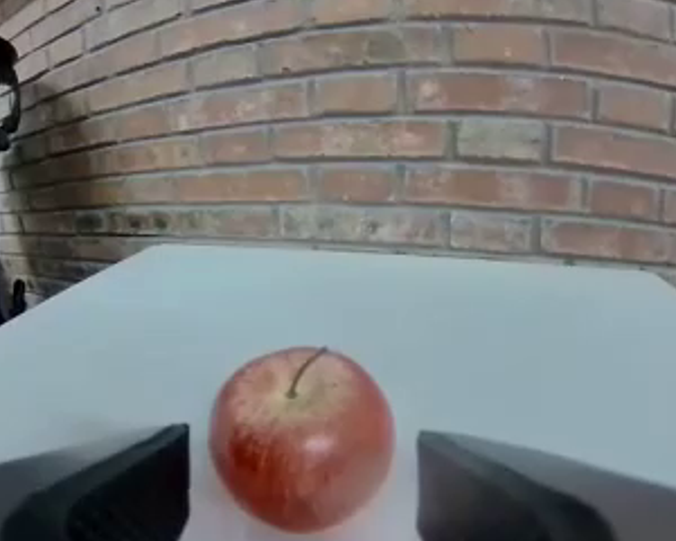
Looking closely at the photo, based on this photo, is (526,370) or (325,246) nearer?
(526,370)

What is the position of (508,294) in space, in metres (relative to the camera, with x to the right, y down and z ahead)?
(0.189, 0.026, 0.359)

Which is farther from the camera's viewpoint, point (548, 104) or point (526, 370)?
point (548, 104)

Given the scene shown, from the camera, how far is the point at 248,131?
0.465 meters

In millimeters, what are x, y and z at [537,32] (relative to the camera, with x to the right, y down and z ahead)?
(245, -287, 335)

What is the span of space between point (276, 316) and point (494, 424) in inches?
8.76

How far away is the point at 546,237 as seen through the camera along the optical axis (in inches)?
16.67

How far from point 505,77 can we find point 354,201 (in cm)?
25.2

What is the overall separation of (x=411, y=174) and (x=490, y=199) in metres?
0.109

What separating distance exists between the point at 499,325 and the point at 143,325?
1.172ft

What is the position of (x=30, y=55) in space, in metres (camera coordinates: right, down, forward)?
(-0.647, -0.465, 0.493)

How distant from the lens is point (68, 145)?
55.1cm

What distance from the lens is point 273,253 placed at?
50.4 cm

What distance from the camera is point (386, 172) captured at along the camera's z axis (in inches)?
17.46

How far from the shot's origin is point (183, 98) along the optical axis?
1.528 feet

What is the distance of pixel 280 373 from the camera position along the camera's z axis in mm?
118

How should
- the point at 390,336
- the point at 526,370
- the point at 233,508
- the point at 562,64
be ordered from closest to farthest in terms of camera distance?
1. the point at 233,508
2. the point at 526,370
3. the point at 390,336
4. the point at 562,64

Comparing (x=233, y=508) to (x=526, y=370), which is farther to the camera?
(x=526, y=370)

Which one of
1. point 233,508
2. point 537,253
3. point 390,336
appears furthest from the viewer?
point 537,253

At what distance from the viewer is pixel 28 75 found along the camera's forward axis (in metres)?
0.512

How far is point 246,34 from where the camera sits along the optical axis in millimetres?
411

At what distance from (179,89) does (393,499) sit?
57.4 cm

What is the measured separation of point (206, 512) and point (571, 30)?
1.898ft
